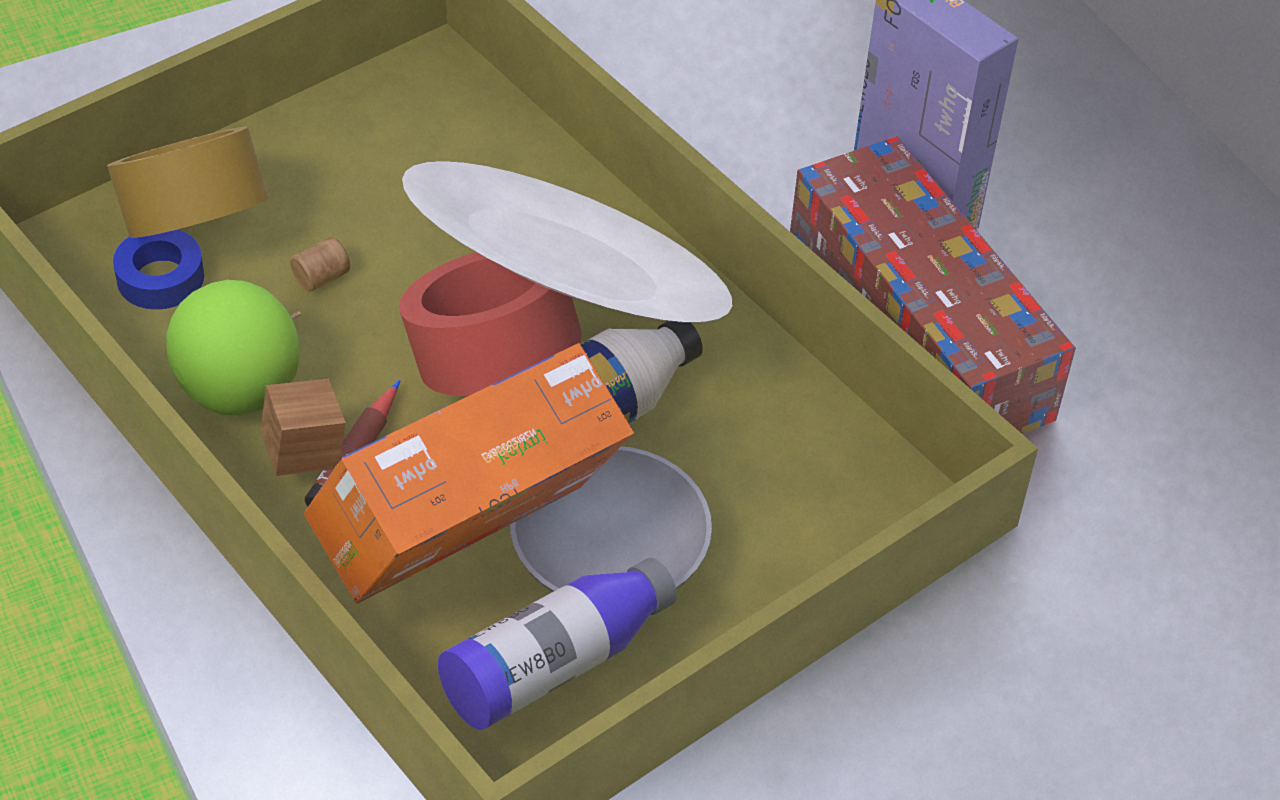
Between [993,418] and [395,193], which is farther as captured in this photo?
[395,193]

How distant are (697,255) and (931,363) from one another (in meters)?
0.220

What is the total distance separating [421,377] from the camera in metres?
1.428

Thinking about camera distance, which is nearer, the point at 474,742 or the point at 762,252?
the point at 474,742

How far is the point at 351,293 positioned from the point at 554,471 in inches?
12.08

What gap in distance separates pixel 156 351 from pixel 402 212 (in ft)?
0.654

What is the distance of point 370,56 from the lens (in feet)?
5.462

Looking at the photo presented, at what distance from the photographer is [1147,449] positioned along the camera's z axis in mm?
1456

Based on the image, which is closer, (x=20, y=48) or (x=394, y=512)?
(x=394, y=512)

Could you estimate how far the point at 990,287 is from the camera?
56.88 inches

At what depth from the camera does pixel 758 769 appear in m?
1.291

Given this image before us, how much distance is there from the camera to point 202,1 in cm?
286.9

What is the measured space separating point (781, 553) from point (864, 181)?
270 mm

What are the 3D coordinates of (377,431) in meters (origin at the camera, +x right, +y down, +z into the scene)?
(-0.163, 0.020, 1.424)

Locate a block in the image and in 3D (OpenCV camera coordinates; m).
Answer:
[302,427], at (-0.200, 0.016, 1.361)

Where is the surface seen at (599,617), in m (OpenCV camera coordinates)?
(-0.022, 0.120, 1.261)

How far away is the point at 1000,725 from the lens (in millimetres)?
1316

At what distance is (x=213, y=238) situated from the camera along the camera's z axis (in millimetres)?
1542
